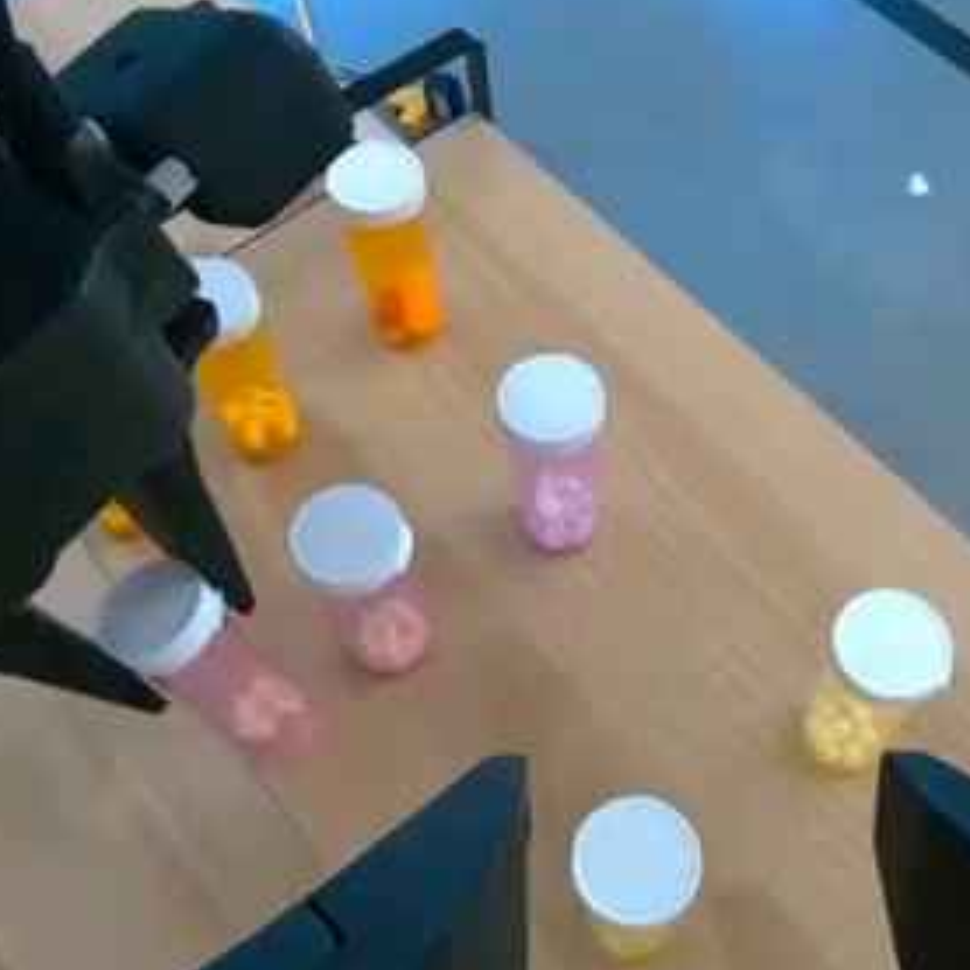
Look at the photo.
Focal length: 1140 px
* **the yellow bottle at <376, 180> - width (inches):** 1.0
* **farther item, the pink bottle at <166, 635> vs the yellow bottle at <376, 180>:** yellow bottle
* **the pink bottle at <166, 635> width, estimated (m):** 0.021
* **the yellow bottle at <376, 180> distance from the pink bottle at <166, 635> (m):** 0.143
